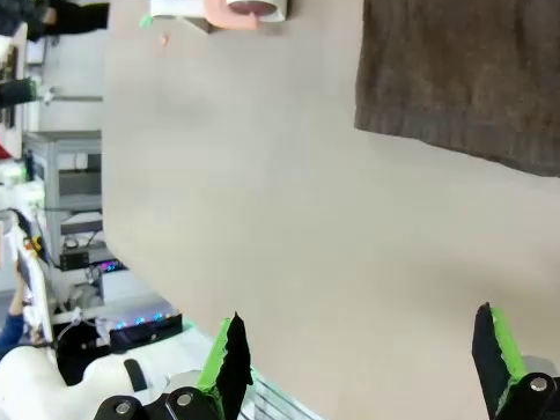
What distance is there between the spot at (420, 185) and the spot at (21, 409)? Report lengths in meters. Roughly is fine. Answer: 0.53
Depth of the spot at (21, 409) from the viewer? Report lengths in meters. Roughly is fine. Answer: 0.43
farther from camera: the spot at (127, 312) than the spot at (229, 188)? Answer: yes
